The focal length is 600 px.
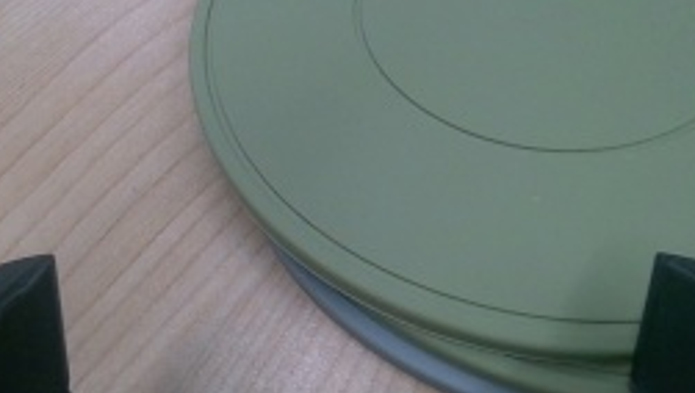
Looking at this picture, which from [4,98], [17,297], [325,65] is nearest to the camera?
[17,297]

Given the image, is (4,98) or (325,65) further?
(4,98)

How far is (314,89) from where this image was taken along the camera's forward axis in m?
0.121

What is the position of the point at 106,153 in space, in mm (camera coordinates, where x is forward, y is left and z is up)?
(143, 59, 11)

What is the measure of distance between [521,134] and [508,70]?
0.017m

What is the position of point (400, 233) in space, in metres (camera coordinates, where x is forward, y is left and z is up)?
(0.101, -0.008, -0.006)

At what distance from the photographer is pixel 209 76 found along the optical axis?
0.422 feet

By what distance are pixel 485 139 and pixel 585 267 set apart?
0.028 meters

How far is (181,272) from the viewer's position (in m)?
0.126

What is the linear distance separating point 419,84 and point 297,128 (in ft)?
0.082

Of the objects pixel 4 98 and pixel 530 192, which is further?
pixel 4 98

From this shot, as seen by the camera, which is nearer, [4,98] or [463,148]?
[463,148]

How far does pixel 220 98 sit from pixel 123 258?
0.041 m

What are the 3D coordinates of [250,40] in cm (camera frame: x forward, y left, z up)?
(13.3, 2.2, 3.4)

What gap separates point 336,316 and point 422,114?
0.137 feet

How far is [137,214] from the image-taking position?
5.25 inches

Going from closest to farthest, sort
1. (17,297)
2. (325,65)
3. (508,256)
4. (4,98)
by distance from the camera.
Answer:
1. (17,297)
2. (508,256)
3. (325,65)
4. (4,98)

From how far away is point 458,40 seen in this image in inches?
5.00

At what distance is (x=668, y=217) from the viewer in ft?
0.335

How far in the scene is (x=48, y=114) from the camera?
0.493 ft

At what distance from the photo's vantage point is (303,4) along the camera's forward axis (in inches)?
5.49

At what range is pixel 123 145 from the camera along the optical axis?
5.68 inches

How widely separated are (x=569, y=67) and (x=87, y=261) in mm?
106
